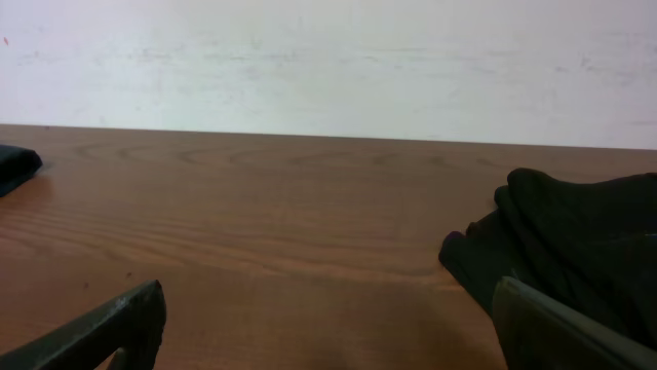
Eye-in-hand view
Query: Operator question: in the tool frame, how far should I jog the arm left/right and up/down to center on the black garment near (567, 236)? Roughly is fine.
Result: Right: 23cm and down: 11cm
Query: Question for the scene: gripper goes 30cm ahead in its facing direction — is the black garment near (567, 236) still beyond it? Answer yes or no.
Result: No
